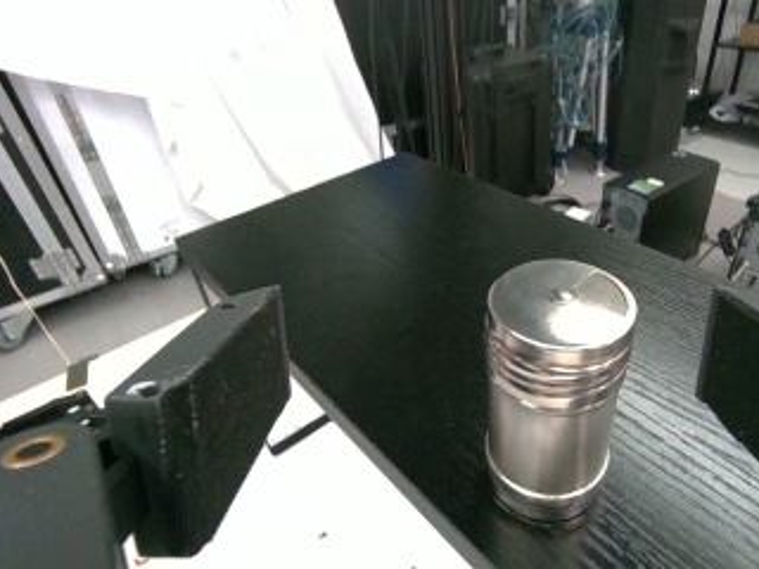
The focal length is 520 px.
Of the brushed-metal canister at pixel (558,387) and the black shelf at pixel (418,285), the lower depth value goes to the brushed-metal canister.
